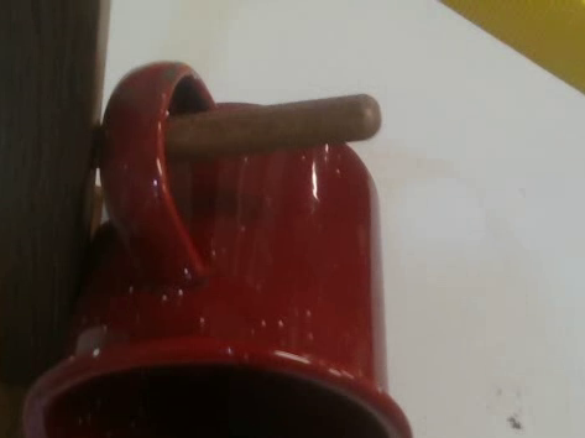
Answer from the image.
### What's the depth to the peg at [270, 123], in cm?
14.9 cm.

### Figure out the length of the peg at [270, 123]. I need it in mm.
44 mm.

